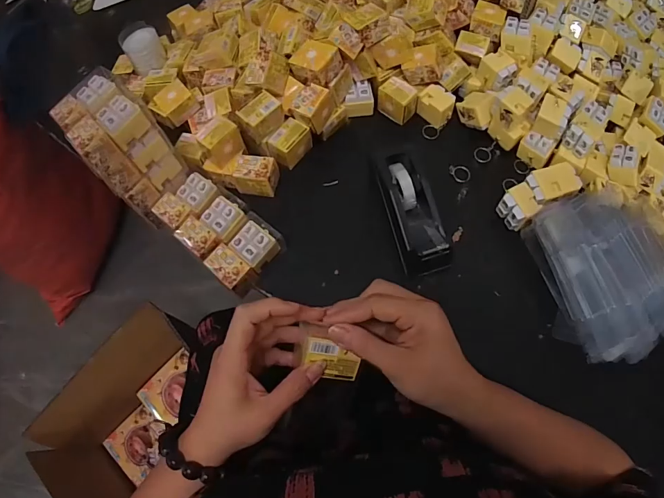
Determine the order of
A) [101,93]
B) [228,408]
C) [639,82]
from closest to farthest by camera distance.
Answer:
[228,408], [101,93], [639,82]

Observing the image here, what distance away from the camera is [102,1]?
2.509ft

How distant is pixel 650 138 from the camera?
46.2 cm

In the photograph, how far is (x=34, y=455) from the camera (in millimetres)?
615

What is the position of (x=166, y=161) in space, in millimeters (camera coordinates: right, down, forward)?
(-205, -110, 496)

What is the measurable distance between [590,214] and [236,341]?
42.1 cm

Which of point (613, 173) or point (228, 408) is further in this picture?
point (613, 173)

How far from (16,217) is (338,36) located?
805 millimetres

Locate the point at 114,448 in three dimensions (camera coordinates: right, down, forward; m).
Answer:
(-0.535, 0.490, 0.869)

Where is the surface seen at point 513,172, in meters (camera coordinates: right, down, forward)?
(0.252, -0.106, 0.550)

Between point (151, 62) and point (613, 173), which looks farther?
point (151, 62)

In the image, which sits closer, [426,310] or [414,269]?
[426,310]

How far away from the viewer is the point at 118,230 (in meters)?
1.189

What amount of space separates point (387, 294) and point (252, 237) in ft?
0.719

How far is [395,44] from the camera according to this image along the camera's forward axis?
20.79 inches

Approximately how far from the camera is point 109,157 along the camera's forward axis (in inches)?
16.07

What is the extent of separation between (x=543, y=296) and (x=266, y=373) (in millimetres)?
342

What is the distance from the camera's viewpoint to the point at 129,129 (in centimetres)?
41.1

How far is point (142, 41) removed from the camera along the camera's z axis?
0.558 meters

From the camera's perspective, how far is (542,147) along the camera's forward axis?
20.53 inches

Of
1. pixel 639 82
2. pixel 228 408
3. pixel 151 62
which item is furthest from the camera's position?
pixel 151 62

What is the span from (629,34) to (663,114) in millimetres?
145

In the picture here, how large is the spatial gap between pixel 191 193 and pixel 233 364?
0.286 meters
